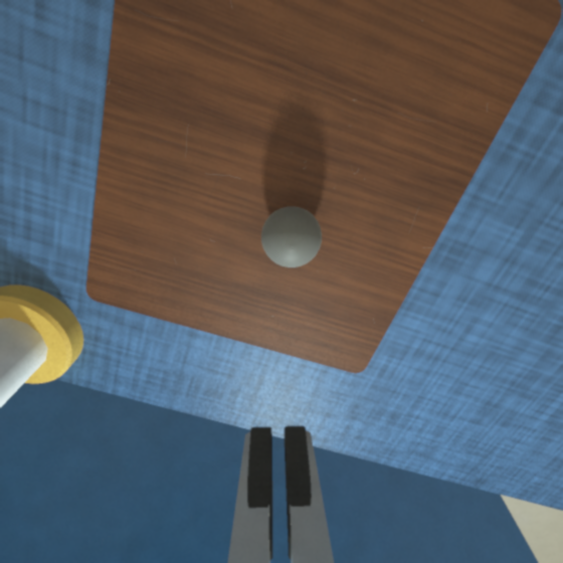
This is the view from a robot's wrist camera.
Measured from the camera, the ball at (292,236) is 8.9 inches away.
The estimated depth of the spot at (106,299) from the camera is 11.6 inches.
From the viewpoint of this photo, the spot at (461,447) is 14.6 inches away.
The distance from the camera to the spot at (251,380) is 13.2 inches.
A string stretched from the spot at (251,380) to the ball at (292,236) would measure 6.6 inches.
In camera coordinates, the spot at (197,303) has a depth of 11.7 inches.
Seen from the camera, the spot at (214,99) lies at a depth of 9.0 inches.
distance from the spot at (197,303) to the spot at (106,299) is roughly 3.1 inches
